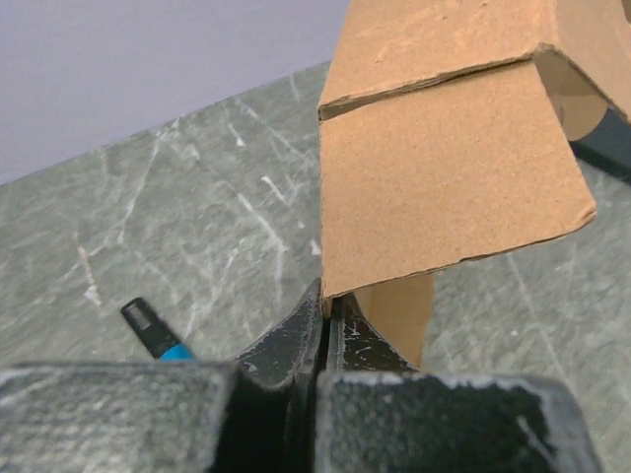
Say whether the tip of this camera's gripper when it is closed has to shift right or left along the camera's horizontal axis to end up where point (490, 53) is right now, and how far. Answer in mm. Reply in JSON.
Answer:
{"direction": "right", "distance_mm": 37}

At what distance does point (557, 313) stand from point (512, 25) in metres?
0.403

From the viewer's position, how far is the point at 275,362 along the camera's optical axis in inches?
3.12

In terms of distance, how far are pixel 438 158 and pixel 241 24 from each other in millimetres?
545

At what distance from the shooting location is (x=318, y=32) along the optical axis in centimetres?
62.9

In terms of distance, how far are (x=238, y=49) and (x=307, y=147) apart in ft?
0.542

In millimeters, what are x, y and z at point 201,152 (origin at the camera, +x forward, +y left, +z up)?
(568, 146, 109)

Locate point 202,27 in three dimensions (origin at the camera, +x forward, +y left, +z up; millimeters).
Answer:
(539, 138, 259)

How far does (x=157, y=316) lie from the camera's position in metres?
0.436

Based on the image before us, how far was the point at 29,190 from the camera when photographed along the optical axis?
0.544 metres

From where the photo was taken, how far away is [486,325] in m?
0.422

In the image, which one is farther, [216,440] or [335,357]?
[335,357]

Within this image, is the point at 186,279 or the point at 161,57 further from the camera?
the point at 161,57

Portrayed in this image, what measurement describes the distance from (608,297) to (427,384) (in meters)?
0.507

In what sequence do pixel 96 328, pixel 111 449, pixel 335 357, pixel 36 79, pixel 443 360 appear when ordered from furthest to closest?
1. pixel 36 79
2. pixel 96 328
3. pixel 443 360
4. pixel 335 357
5. pixel 111 449

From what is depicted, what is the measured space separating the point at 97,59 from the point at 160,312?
30.0 centimetres

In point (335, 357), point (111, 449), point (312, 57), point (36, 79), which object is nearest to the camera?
point (111, 449)

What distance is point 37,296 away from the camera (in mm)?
464

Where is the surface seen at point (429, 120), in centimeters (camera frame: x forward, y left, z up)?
(10.5, -2.9, 2.9)

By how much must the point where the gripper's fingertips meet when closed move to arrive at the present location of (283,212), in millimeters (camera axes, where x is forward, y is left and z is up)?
(361, 43, 47)

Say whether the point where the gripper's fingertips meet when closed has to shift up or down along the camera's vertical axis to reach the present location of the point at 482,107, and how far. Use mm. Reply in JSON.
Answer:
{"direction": "up", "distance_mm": 49}

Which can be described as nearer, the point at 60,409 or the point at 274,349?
the point at 60,409

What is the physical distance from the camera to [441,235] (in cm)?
8.7

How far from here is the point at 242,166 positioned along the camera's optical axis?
1.812 feet

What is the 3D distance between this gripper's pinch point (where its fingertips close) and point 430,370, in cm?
29.4

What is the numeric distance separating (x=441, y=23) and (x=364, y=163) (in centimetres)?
5.0

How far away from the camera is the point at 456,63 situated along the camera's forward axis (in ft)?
0.351
